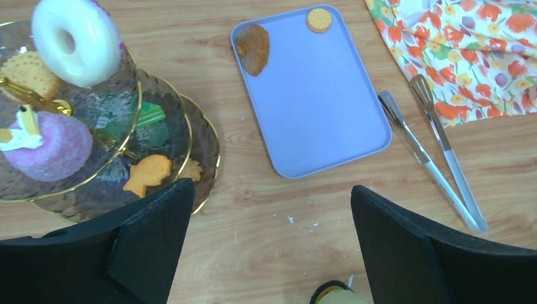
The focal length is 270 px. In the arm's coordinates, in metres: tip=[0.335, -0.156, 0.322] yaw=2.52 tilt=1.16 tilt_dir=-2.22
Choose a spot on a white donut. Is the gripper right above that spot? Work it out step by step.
White donut: pixel (77, 39)
Where the gripper would land: (259, 218)
Gap right in the image ≈ -0.148 m
Gap up in the image ≈ 0.114 m
Image right, in the arm's axes = (cos(yaw), sin(yaw)) = (cos(2.52), sin(2.52)) = (-0.813, 0.582)
Image up, in the arm's axes = (-sin(yaw), cos(yaw)) = (-0.582, -0.813)
Move = gap right × image right + gap up × image up = -0.148 × (-0.813, 0.582) + 0.114 × (-0.582, -0.813) = (0.054, -0.179) m
New position = tip + move = (0.335, -0.156) + (0.054, -0.179) = (0.389, -0.335) m
Distance to move = √(0.054² + (-0.179)²) = 0.187 m
Lined up (within 0.02 m)? 0.187 ≥ 0.02, so no
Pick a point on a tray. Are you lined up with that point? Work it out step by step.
Tray: pixel (319, 113)
Where the gripper would land: (259, 218)
Gap right in the image ≈ 0.099 m
Gap up in the image ≈ 0.186 m
Image right, in the arm's axes = (cos(yaw), sin(yaw)) = (cos(2.52), sin(2.52)) = (-0.813, 0.582)
Image up, in the arm's axes = (-sin(yaw), cos(yaw)) = (-0.582, -0.813)
Move = gap right × image right + gap up × image up = 0.099 × (-0.813, 0.582) + 0.186 × (-0.582, -0.813) = (-0.189, -0.094) m
New position = tip + move = (0.335, -0.156) + (-0.189, -0.094) = (0.146, -0.250) m
Distance to move = √((-0.189)² + (-0.094)²) = 0.211 m
Lined up (within 0.02 m)? 0.211 ≥ 0.02, so no
